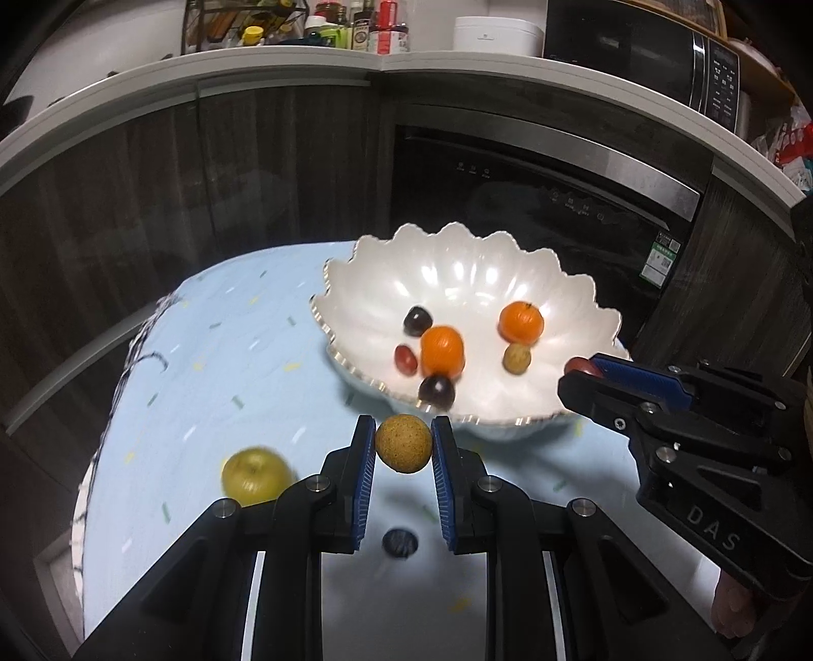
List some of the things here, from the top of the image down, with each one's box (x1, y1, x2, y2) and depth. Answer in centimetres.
1. black built-in oven: [390, 126, 696, 356], 37.0 cm
2. white scalloped bowl: [311, 223, 629, 440], 36.1 cm
3. dark purple fruit: [403, 306, 433, 337], 29.3 cm
4. dark purple fruit: [418, 375, 456, 410], 23.1 cm

